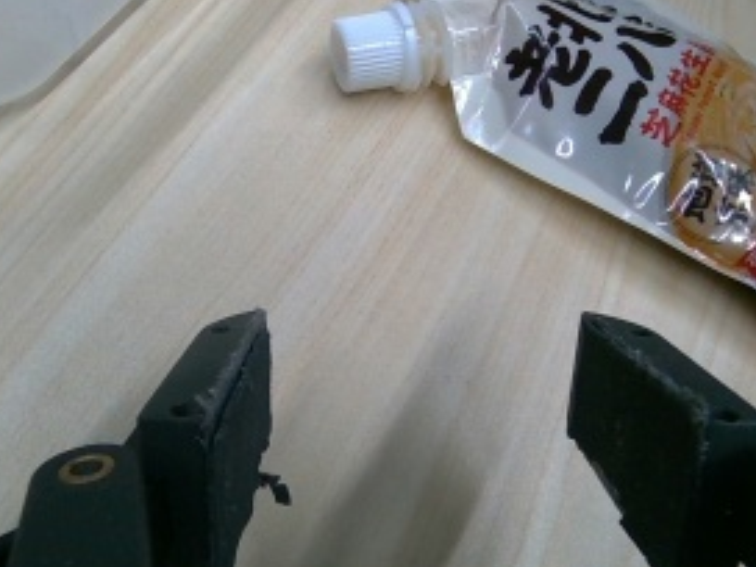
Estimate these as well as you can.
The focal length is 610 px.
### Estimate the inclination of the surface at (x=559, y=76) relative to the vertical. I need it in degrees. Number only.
68

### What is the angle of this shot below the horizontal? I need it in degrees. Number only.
63

